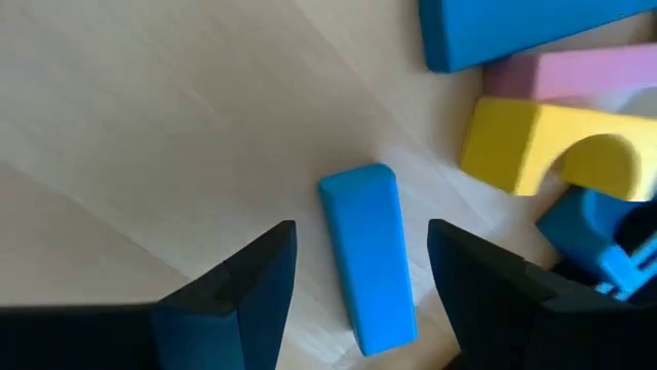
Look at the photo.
If you cropped inward from the left edge of this photo, which would be cut off first, the yellow arch seen at (545, 154) or the small blue bar block seen at (370, 262)?
Answer: the small blue bar block
Compared with the small blue bar block seen at (370, 262), which side edge of the frame is the yellow arch seen at (545, 154) closer to, right or left?
Answer: right
Which side of the photo is the larger blue block seen at (533, 25) on, left or right?
Answer: right
Suppose the picture is drawn on a screen starting at its top row. Which shows up first, the larger blue block seen at (533, 25) or the yellow arch seen at (545, 154)?
Answer: the larger blue block
